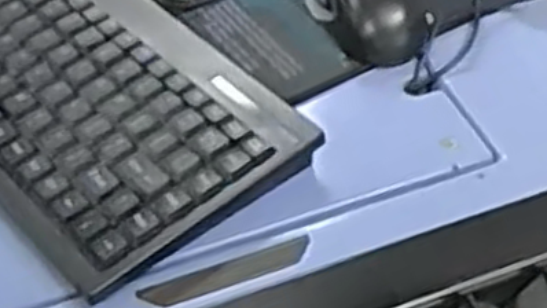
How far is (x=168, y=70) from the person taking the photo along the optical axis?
0.546 m

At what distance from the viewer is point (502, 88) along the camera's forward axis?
0.573 meters

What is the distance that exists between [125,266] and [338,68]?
7.55 inches

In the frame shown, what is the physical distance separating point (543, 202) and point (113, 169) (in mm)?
223

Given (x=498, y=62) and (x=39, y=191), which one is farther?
(x=498, y=62)

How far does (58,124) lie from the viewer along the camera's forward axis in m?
0.526

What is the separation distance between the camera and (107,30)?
574 mm

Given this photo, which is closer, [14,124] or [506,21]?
[14,124]

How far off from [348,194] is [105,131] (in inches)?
5.18

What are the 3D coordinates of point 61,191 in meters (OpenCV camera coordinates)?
(-0.105, 0.019, 0.492)

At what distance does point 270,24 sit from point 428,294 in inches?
8.92

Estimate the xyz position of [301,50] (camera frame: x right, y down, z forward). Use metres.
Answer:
(0.017, -0.063, 0.599)

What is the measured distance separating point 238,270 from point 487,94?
0.621 ft

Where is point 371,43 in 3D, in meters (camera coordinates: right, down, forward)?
(0.059, -0.067, 0.588)

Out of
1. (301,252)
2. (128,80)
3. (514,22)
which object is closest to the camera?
(301,252)

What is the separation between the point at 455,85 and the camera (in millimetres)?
575

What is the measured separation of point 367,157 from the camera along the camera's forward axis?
0.534 metres

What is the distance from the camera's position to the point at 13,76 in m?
0.555

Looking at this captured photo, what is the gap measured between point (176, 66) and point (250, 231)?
0.358ft

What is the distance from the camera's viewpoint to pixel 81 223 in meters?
0.478

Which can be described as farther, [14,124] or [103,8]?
[103,8]

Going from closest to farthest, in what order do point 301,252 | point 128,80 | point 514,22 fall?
1. point 301,252
2. point 128,80
3. point 514,22

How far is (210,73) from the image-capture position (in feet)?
1.803
